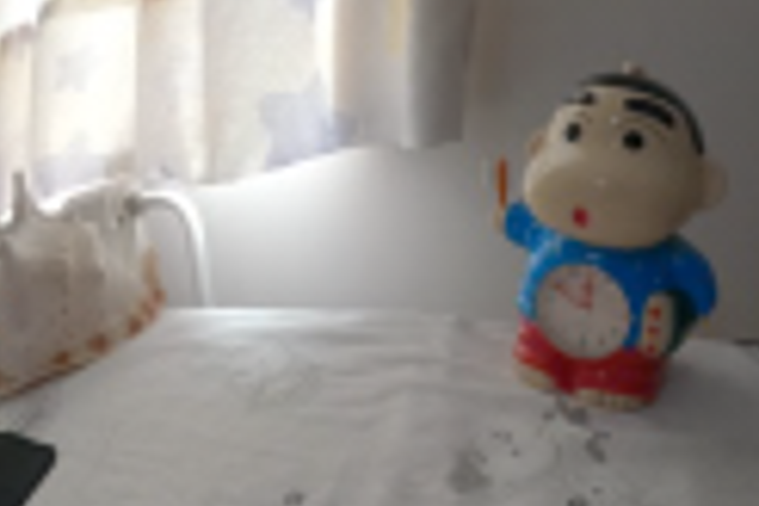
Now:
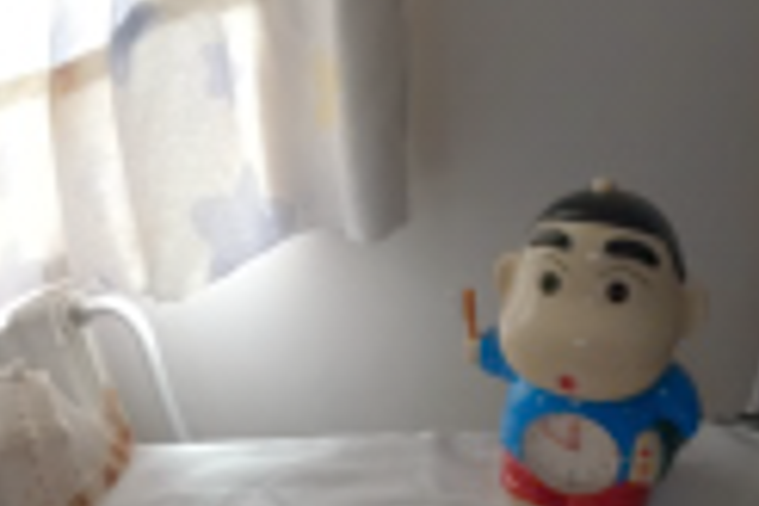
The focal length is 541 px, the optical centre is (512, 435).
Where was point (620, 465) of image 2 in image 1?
[629, 327]
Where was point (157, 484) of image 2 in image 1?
[178, 334]
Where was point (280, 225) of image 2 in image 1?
[340, 135]
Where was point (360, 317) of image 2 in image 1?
[403, 235]
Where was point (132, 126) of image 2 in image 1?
[217, 24]
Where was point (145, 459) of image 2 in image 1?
[171, 318]
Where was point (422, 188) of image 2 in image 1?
[477, 116]
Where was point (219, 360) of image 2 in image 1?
[261, 266]
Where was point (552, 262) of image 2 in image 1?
[577, 115]
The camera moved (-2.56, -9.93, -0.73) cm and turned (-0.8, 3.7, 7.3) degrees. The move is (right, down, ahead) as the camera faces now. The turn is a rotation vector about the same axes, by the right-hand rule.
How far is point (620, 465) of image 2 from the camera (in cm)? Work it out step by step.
In image 1: (629, 327)
Lens distortion: small
With the camera's turn undone = (629, 327) rotated by (0.8, -3.7, -7.3) degrees = (578, 309)
Shift in y = 309 − 465 = -156 px
Pixels from centre = 309 − 435 = -126 px
Depth = (focal length × move down − pixels from centre × move ahead) / shift = (541 × (-9.93) − (-126) × (-0.73)) / (-156) = (-5372.13 − 91.98) / (-156) = -5464.11 / (-156) = 35.0 cm
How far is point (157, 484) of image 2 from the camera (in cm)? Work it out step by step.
In image 1: (178, 334)
Lens distortion: too large to triangulate
Estimated depth ≈ 40.1 cm
